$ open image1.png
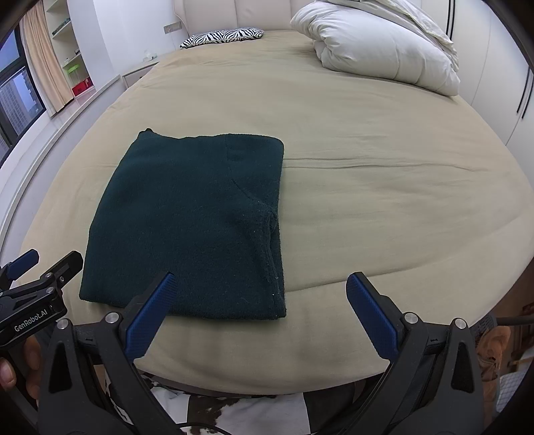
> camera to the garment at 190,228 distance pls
Somewhere near 17.3 centimeters.
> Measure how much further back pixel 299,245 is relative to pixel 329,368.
About 7.1 centimeters.
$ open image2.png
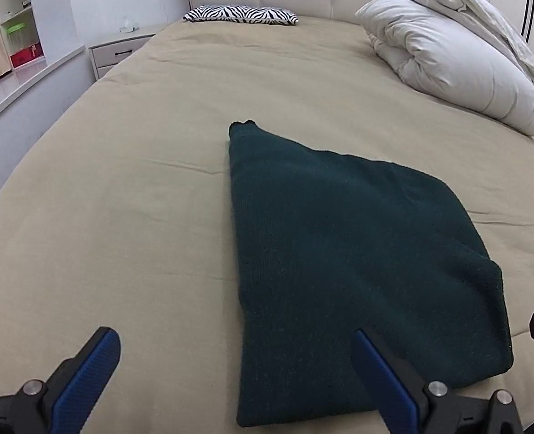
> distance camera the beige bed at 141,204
The beige bed at 141,204 sits about 24.2 centimeters away.
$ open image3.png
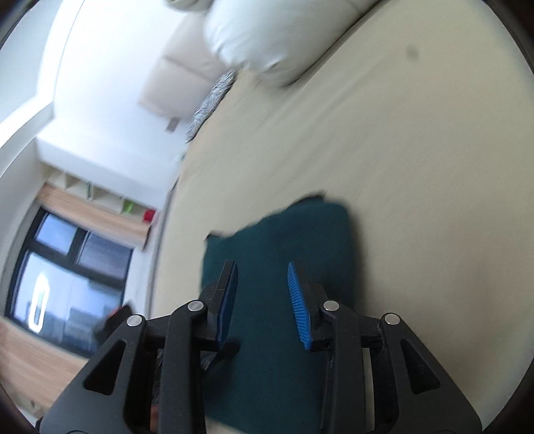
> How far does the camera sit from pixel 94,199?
I'd say 190.1 centimeters.
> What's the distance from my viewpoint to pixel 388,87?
Estimated at 17.5 centimeters.
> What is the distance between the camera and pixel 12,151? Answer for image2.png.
Approximately 80.8 centimeters.
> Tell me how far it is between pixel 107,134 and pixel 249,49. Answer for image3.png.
About 210.2 centimeters, straight-line.
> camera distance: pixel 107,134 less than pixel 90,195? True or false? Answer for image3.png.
true
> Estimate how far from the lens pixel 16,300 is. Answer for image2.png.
Roughly 15.7 centimeters.
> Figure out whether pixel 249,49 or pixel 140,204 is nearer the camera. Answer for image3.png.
I'd say pixel 249,49.
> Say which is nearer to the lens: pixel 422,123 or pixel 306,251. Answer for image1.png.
Pixel 306,251 is closer.
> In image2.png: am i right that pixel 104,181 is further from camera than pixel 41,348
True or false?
true
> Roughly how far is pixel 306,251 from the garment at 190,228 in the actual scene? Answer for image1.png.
About 11.1 centimeters.
